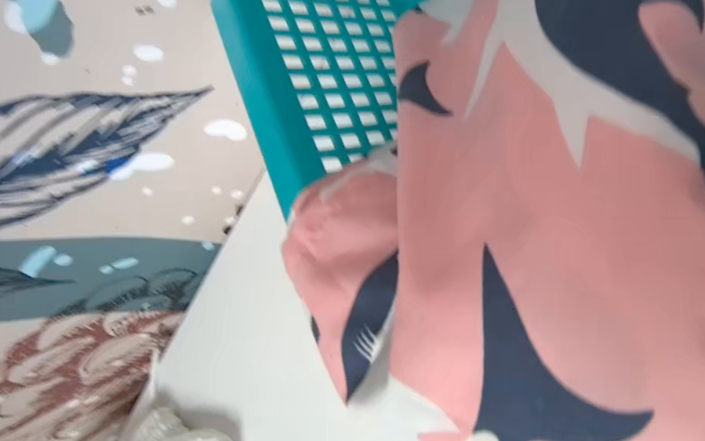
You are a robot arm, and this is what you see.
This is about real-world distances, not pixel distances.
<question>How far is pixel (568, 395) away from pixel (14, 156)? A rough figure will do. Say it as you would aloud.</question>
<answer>Three hundred sixty-three millimetres</answer>
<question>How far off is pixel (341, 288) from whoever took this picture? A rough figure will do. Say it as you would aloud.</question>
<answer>Two hundred eight millimetres</answer>
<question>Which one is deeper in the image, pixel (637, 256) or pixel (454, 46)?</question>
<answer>Pixel (454, 46)</answer>
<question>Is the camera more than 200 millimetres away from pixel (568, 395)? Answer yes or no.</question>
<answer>No</answer>
